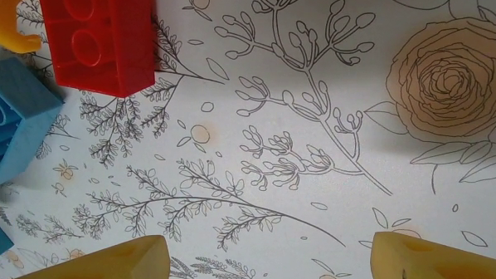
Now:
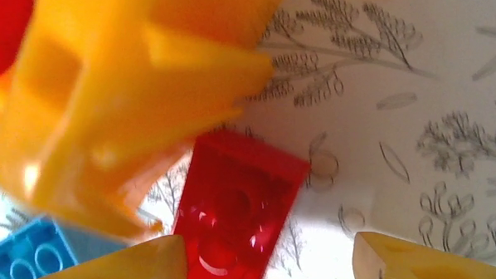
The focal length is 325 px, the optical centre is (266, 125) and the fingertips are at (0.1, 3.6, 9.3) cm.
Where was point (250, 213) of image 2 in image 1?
[92, 3]
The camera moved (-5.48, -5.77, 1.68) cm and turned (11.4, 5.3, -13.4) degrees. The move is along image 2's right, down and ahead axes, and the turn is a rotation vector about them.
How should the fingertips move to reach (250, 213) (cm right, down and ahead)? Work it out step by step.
Match in image 1: (92, 3)
Lens distortion: small
Without the rotation = (92, 3) rotated by (-11.4, -5.3, 13.4) degrees = (90, 29)
Shift in y = 29 - 213 = -184 px
Pixels from centre = 29 - 125 = -96 px
Depth = (focal length · move down - pixels from centre · move ahead) / shift = (325 · (-5.77) - (-96) · 1.68) / (-184) = (-1875.25 - (-161.28)) / (-184) = -1713.97 / (-184) = 9.3 cm
Right of the camera = (x - centre x) · depth / focal length = (250 - 266) · 9.3 / 325 = -0.5 cm
Down from the camera = (y - centre y) · depth / focal length = (213 - 125) · 9.3 / 325 = 2.5 cm
From the fingertips = (right, down, depth) - fingertips = (-0.5, 2.5, 9.3) - (0.1, 3.6, 9.3) = (-0.6, -1.1, 0.0) cm
Between the fingers? yes
